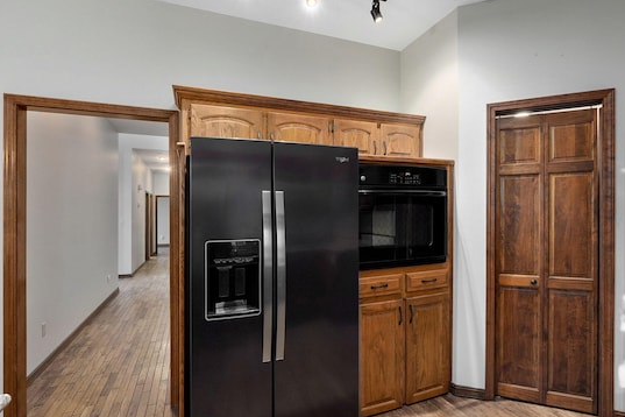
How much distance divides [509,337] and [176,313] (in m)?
2.51

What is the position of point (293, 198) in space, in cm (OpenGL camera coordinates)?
(-10, 6, -194)

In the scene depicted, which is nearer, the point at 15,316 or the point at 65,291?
the point at 15,316

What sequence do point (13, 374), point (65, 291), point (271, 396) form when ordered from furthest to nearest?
point (65, 291)
point (13, 374)
point (271, 396)

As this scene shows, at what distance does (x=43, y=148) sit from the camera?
327 centimetres

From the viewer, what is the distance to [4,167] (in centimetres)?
225

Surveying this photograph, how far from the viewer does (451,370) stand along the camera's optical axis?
260cm

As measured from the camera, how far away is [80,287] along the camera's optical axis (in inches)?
169

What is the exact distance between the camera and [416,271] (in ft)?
8.12

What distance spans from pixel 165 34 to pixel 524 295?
3330 millimetres

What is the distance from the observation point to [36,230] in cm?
319

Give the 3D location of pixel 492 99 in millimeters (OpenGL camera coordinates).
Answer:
(1391, 836, -2530)

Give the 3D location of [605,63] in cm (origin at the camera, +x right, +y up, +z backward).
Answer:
(200, 98, -219)

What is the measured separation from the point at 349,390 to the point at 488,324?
1.21 m

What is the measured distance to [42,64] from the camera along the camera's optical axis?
234cm

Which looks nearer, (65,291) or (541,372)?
(541,372)

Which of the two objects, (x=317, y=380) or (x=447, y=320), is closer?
(x=317, y=380)

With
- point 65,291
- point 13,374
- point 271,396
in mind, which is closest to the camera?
point 271,396

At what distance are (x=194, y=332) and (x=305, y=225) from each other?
0.80 meters

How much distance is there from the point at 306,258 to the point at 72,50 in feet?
6.96

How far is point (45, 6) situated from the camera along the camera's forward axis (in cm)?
236

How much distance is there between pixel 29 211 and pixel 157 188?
9.89 metres

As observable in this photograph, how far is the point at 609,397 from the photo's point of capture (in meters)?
2.14
